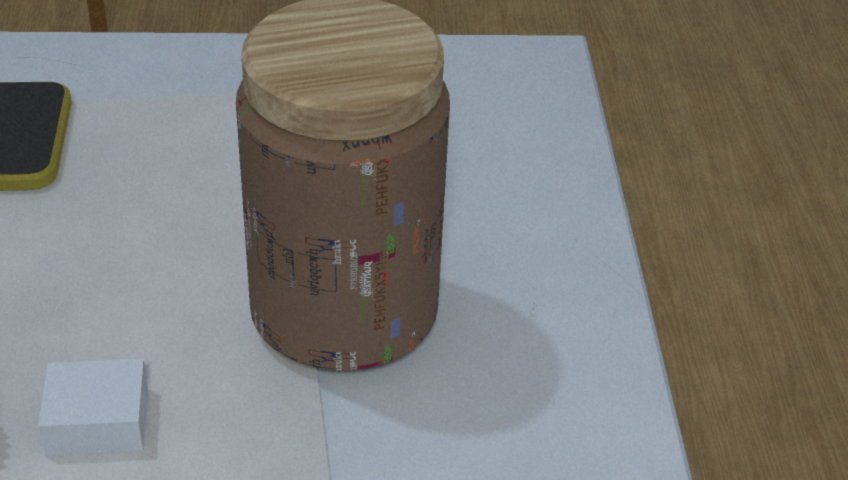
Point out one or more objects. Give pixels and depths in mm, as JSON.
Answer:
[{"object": "jar", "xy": [343, 180], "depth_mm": 417}]

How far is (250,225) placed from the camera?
1.486 ft

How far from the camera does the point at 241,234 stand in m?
0.535

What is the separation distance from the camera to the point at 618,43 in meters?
2.354

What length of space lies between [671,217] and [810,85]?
456 millimetres

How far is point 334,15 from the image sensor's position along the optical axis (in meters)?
0.438

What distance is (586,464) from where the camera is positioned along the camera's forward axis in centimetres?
45.6

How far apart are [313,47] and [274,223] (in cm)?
5.9

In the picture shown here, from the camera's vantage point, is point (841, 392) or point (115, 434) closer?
point (115, 434)

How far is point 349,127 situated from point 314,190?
0.026 meters

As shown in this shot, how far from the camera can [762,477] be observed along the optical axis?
164.1cm

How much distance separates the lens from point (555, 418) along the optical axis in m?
0.471

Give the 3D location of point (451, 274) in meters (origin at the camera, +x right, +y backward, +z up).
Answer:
(0.011, -0.525, -0.013)

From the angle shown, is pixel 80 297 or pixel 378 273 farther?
pixel 80 297

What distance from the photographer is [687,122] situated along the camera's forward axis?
86.06 inches

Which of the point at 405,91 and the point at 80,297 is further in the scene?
the point at 80,297

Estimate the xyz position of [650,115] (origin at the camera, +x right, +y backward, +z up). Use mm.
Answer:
(369, -2197, 203)

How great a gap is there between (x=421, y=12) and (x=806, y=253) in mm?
836
